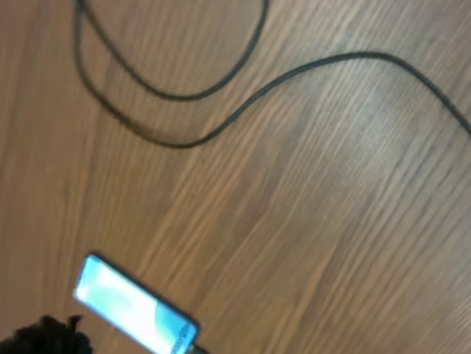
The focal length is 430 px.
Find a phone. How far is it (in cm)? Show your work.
Position in the image: (152, 321)
Edges: (80, 272), (191, 349)
Size in the image = sqrt((191 - 80)**2 + (349 - 272)**2) = 135 px
Physical size ~ 16.2 cm
Depth = focal length * physical size / size in the image = 430 * 16.2 / 135 = 51.6 cm
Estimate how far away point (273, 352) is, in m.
0.47
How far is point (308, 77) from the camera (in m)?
0.36
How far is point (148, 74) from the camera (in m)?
0.41
